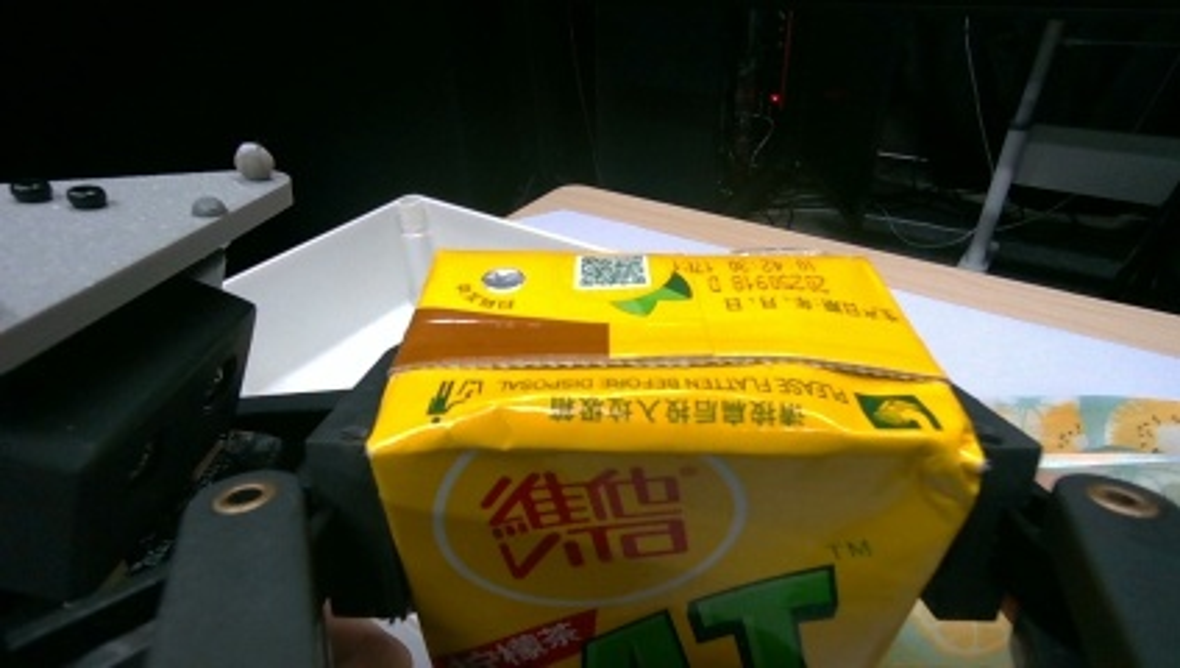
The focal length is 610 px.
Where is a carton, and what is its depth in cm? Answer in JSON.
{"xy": [669, 460], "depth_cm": 5.5}
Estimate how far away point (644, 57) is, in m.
1.475
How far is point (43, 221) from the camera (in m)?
0.074
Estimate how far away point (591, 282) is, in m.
0.071
